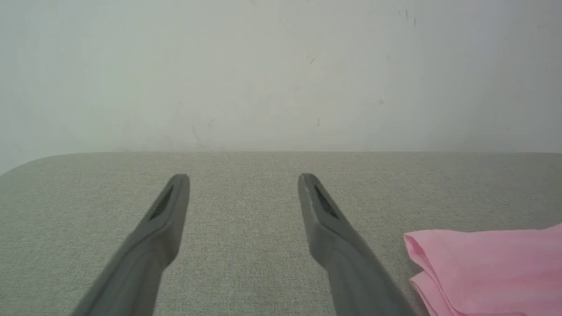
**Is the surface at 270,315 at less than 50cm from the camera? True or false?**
True.

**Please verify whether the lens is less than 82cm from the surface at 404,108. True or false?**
True.

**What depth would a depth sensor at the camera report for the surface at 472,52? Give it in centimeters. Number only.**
54.5

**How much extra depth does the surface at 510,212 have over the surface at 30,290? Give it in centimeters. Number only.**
10.1

